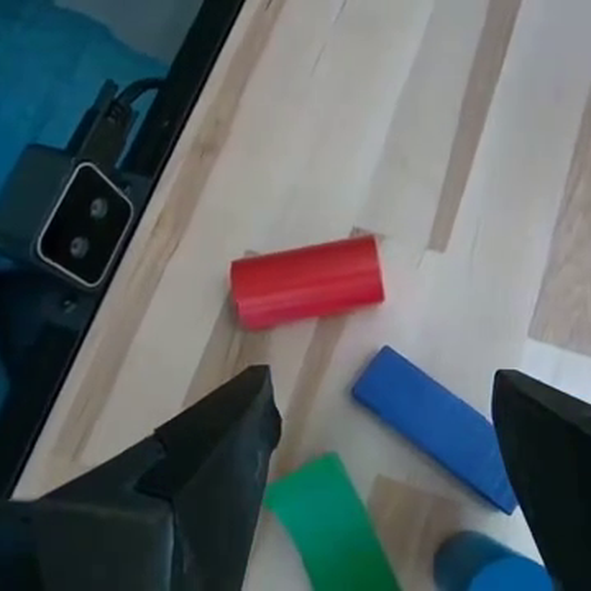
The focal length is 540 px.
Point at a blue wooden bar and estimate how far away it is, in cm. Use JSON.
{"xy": [435, 426], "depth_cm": 20.5}
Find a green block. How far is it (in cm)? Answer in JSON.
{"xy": [332, 516], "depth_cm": 20.1}
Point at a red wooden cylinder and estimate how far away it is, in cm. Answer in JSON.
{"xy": [307, 281], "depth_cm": 21.2}
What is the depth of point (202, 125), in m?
0.27
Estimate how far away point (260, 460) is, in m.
0.10
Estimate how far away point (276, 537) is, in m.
0.21
